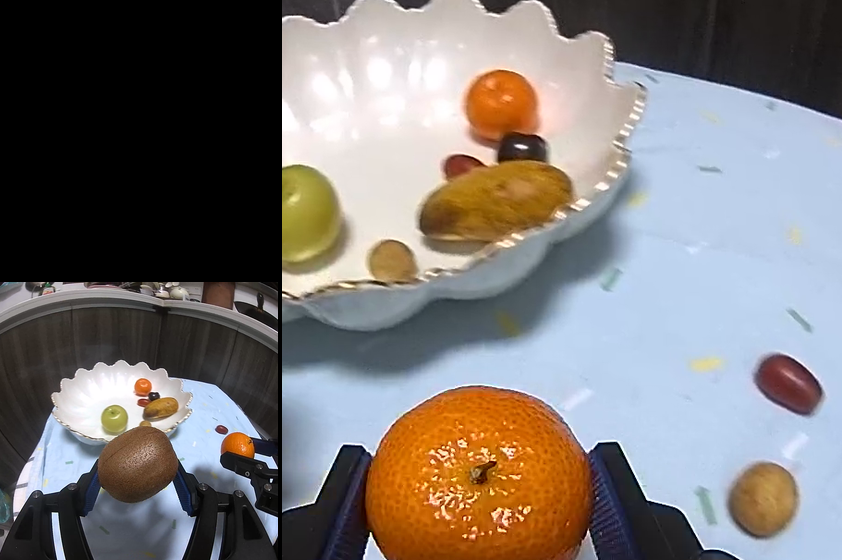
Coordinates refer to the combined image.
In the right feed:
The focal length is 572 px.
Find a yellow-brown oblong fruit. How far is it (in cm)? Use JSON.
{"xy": [495, 213], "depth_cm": 25.2}
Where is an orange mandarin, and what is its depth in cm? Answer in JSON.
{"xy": [480, 494], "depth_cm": 9.7}
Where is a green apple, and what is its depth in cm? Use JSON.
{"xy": [291, 213], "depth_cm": 25.9}
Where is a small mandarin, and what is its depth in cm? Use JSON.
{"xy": [502, 101], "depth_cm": 31.8}
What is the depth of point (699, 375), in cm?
23.8
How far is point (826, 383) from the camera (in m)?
0.226
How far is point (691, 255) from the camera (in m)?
0.283
